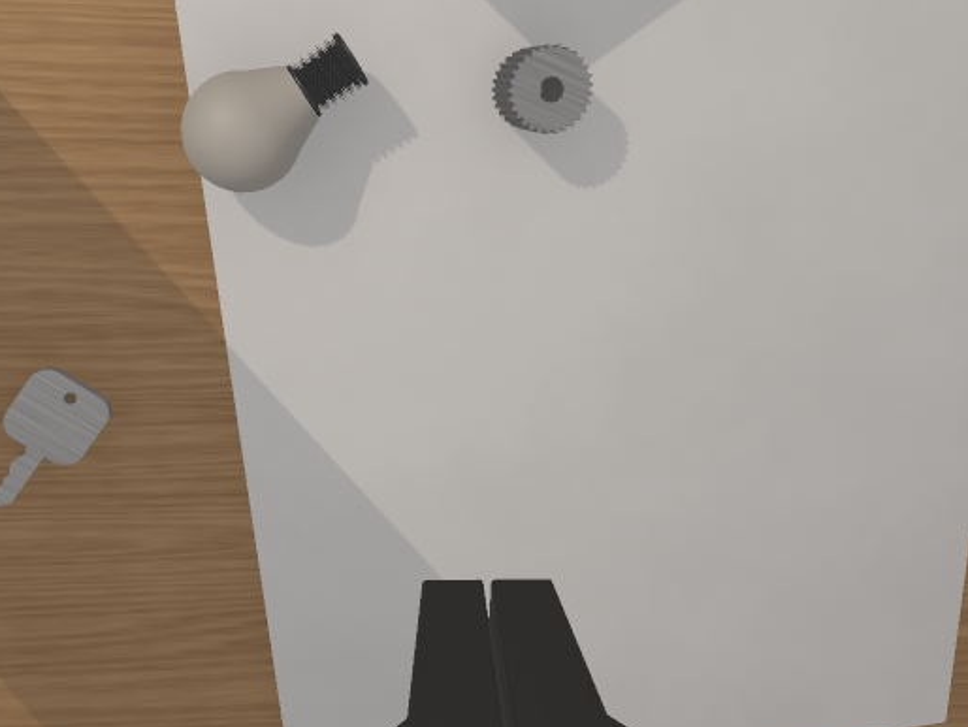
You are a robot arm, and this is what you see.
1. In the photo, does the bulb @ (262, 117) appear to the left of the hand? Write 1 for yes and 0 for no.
1
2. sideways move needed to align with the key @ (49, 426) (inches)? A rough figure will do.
Left: 5 in.
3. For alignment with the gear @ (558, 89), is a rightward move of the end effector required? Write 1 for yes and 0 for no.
1
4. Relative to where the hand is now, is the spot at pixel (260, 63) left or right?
Left.
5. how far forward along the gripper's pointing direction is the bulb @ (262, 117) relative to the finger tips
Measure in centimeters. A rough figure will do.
Around 15 cm.
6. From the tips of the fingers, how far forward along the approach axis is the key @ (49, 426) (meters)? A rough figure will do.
Around 0.16 m.
